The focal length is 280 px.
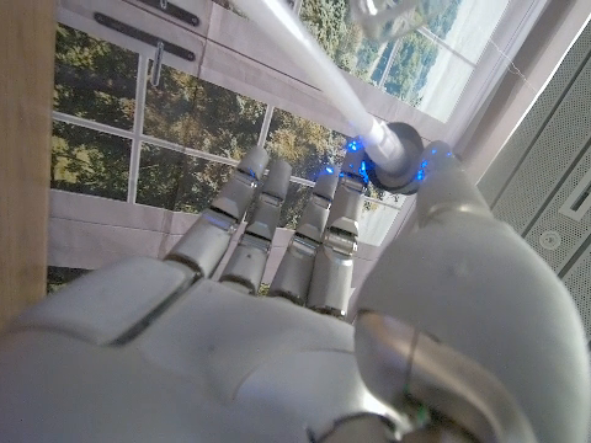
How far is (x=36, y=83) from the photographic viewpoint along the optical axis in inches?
15.26

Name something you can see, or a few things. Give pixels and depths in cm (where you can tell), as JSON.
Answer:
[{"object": "white dip tube", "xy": [313, 62]}, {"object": "nozzle collar", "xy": [394, 155], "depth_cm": 12.3}]

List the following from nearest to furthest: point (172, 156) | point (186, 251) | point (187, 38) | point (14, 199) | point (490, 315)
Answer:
point (490, 315)
point (186, 251)
point (14, 199)
point (187, 38)
point (172, 156)

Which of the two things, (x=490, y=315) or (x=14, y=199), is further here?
(x=14, y=199)

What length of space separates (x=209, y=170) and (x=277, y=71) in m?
0.206

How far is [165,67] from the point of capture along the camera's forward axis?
1.496 feet

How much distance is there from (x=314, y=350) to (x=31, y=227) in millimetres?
547

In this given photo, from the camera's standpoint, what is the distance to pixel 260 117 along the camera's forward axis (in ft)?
1.714

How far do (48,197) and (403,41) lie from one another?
0.664 m

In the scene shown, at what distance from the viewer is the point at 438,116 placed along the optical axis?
1.976 feet

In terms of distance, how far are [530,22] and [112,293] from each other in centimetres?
82.3

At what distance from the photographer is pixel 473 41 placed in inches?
21.23

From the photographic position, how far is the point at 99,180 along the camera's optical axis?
508 mm

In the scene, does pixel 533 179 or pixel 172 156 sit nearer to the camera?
pixel 172 156

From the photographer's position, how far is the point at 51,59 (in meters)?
0.412

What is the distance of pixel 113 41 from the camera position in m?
0.430

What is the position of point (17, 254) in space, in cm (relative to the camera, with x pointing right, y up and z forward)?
(-38.5, -4.4, 43.0)

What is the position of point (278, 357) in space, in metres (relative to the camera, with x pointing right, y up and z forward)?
(-0.004, -0.030, 0.065)
